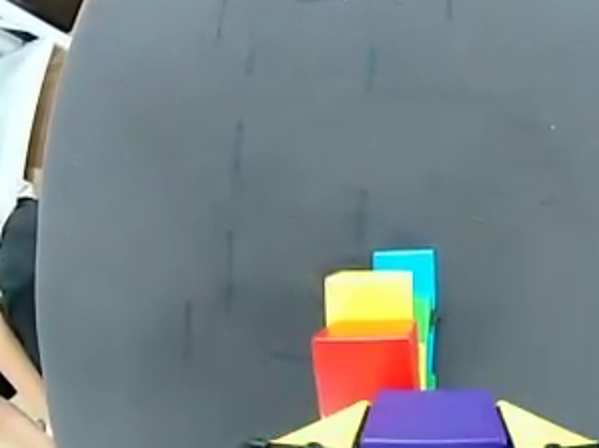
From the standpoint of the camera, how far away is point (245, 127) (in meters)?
0.27

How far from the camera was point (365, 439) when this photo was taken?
84mm

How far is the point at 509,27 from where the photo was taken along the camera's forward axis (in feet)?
0.72

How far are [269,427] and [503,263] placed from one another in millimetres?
181

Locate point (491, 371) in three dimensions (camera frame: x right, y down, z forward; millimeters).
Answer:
(106, 85, 212)

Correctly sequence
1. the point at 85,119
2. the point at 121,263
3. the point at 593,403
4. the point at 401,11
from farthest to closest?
the point at 85,119
the point at 121,263
the point at 401,11
the point at 593,403

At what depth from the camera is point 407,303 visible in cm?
14.9

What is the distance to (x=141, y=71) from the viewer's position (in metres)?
0.31

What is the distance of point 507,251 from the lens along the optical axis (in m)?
0.21

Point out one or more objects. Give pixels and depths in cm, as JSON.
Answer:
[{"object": "red cubes", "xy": [367, 367], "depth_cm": 12.1}]

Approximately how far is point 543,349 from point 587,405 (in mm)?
49

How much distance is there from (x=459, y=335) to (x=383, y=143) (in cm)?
12.0

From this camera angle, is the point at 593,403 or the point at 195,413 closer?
the point at 593,403

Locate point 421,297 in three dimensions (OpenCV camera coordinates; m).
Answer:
(0.060, 0.036, 0.201)

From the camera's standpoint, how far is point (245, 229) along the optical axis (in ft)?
0.87

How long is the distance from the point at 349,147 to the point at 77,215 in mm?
232

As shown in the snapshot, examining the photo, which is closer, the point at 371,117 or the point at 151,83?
the point at 371,117

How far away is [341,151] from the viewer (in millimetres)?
249
